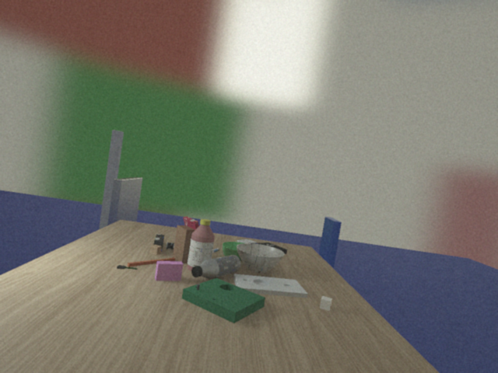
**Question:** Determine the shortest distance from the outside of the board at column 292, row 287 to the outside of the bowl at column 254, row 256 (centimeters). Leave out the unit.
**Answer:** 4.3

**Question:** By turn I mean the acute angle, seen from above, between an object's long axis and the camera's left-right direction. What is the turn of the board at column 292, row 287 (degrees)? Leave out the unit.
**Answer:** 10

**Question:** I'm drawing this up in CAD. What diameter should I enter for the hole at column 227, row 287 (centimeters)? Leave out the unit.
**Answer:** 3.9

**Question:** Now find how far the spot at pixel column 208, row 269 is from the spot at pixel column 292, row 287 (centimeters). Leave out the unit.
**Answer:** 23.8

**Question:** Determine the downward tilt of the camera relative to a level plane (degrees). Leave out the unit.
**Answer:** 3

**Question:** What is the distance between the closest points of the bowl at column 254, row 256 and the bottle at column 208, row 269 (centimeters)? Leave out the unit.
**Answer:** 2.1

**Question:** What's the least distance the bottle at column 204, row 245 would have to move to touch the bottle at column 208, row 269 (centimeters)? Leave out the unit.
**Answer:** 0.8

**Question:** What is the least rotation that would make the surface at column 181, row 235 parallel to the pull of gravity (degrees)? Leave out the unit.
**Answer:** 1

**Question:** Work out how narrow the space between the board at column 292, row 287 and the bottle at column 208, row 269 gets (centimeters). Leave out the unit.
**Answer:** 1.3

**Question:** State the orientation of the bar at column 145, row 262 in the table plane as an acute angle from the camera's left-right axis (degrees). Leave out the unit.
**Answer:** 47

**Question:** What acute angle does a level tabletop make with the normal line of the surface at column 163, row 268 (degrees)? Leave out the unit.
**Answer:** 0

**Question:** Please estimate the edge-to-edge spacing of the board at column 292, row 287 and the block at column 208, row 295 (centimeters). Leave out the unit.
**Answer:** 2.3

